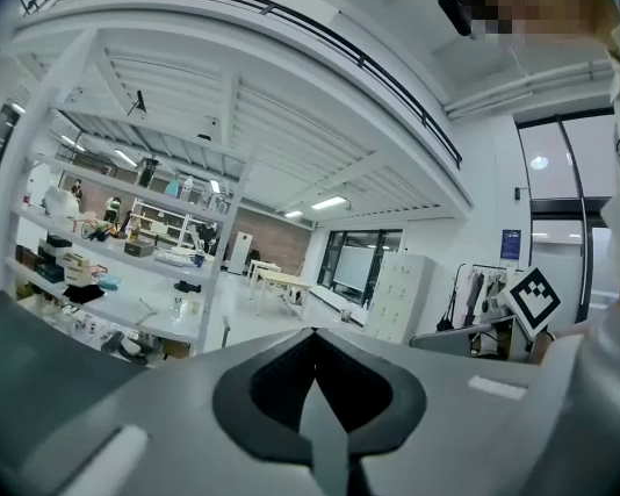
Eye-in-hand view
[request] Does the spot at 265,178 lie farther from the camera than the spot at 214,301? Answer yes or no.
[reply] Yes
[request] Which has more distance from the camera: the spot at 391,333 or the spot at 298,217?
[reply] spot at 298,217
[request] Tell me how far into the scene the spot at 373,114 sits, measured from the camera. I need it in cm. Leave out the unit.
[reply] 135
